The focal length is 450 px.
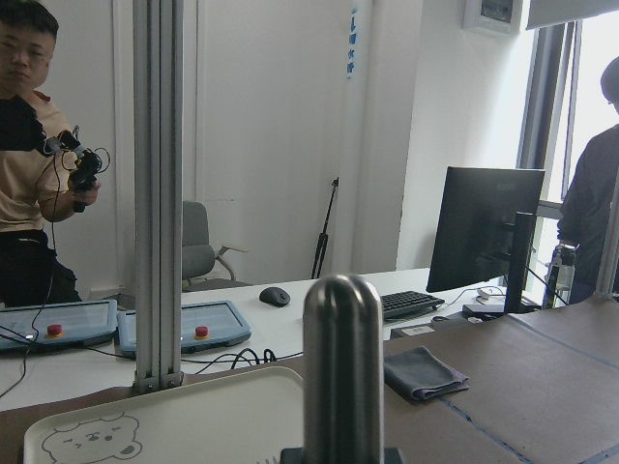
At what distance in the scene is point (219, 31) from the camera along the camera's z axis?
2.48 meters

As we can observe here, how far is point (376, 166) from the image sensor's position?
2582 millimetres

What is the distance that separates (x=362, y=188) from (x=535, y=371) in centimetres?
194.6

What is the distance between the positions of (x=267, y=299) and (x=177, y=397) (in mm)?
704

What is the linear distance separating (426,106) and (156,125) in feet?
6.71

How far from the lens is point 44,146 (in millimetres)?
1118

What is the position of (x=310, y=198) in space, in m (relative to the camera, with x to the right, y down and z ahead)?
(0.007, -0.238, 2.968)

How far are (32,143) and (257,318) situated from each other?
0.71 meters

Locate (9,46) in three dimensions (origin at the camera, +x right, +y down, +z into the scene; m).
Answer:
(-0.851, -0.532, 1.263)

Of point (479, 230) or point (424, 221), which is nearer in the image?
point (479, 230)

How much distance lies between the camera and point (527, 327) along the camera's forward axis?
1026mm

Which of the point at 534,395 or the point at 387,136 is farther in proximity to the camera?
the point at 387,136

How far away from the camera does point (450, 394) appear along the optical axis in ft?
2.37

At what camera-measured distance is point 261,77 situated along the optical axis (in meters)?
2.65

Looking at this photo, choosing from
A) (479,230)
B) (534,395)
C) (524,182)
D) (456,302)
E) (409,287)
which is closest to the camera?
(534,395)

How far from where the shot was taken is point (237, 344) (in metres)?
1.06

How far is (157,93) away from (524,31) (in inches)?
107.86

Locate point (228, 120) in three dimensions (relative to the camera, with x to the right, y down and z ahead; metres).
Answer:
(-0.470, -0.662, 2.604)

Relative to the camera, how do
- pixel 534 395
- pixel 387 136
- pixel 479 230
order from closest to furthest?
1. pixel 534 395
2. pixel 479 230
3. pixel 387 136

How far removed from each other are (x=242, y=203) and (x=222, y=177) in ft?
0.66

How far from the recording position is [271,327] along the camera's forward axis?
1.18 m

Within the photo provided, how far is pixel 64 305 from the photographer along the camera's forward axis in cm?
116.7

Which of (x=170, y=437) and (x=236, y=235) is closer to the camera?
(x=170, y=437)
